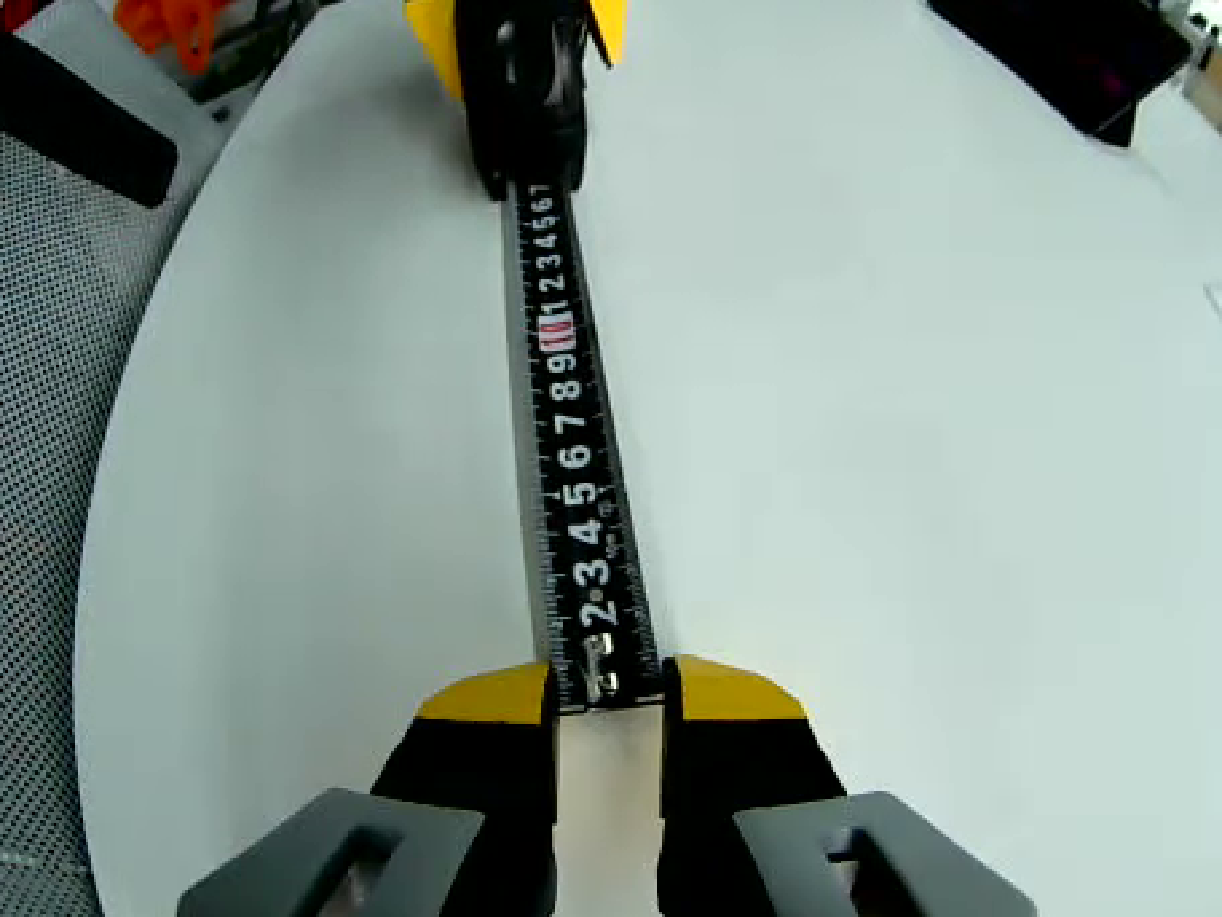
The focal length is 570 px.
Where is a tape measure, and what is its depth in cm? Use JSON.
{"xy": [601, 650], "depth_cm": 11.5}
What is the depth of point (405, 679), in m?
0.124
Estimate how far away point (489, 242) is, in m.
0.203
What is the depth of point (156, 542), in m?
0.138
